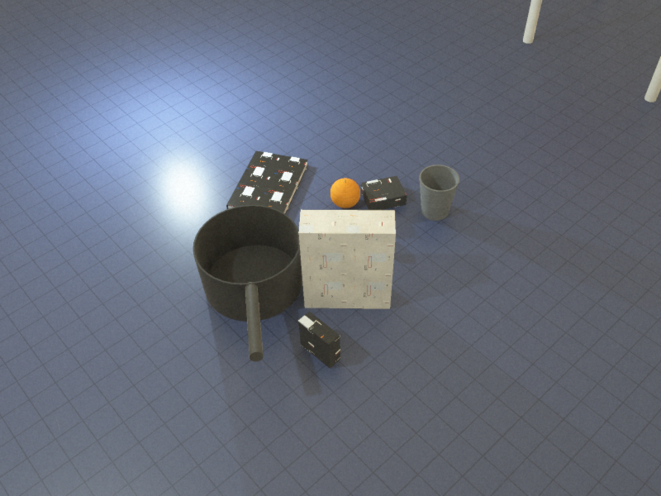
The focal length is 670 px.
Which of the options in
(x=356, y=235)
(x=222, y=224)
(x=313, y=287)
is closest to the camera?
(x=356, y=235)

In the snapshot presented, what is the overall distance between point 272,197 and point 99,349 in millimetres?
482

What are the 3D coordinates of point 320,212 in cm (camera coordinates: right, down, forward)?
(-1.6, -6.1, 115.9)

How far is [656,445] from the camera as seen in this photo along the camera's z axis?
108.5cm

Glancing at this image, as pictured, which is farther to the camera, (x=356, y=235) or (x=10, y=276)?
(x=10, y=276)

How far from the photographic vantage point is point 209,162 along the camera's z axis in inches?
61.99

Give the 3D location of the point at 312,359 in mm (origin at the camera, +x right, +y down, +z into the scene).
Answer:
(-32, 200, 1208)

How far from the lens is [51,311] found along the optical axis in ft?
4.238

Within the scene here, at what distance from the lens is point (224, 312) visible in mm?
1264

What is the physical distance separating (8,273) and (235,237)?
464 millimetres

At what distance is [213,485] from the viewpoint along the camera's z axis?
1.056 m

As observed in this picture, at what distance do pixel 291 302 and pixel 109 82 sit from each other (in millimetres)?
915

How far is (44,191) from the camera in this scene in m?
1.519

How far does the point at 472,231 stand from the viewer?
4.623ft

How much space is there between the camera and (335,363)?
120.0 cm

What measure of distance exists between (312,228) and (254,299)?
158 millimetres

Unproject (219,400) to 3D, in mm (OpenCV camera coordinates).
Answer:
(-192, 263, 1156)

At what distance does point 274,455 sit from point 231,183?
66.5 centimetres

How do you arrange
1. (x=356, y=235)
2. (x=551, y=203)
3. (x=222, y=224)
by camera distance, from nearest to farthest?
1. (x=356, y=235)
2. (x=222, y=224)
3. (x=551, y=203)

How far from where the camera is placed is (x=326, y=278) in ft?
3.988

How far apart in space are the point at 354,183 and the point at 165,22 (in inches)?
37.49

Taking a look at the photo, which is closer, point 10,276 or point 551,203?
point 10,276
